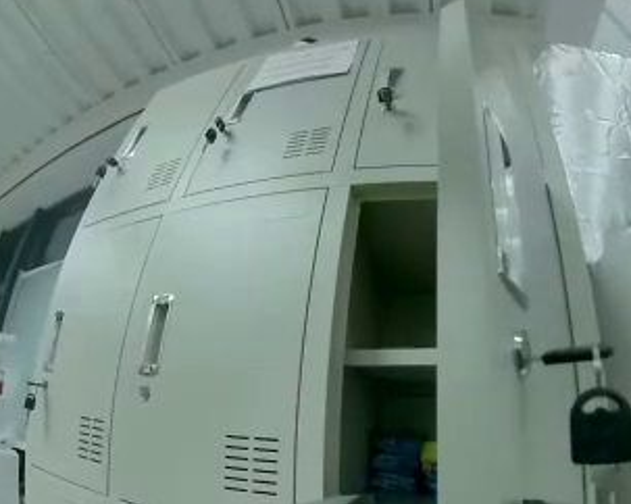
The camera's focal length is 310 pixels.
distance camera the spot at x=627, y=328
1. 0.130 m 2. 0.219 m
2

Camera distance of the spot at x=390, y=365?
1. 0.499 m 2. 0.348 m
2

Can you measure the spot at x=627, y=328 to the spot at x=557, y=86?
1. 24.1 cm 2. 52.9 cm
2

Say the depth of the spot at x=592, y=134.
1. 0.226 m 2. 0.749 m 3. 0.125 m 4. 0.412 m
4

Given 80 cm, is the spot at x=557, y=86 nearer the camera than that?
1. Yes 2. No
1

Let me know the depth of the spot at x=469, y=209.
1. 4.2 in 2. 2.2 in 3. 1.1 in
1

